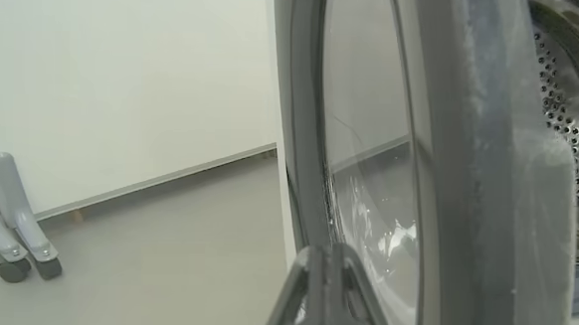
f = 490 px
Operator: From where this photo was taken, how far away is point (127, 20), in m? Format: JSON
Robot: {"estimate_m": 1.103}
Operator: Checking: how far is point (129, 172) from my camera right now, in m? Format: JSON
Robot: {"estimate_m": 1.185}
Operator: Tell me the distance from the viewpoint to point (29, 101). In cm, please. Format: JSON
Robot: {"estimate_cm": 104.2}
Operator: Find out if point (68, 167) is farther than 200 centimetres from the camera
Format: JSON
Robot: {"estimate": false}
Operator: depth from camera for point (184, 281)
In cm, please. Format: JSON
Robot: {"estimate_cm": 98.9}
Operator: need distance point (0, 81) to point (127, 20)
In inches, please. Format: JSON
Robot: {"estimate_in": 10.9}
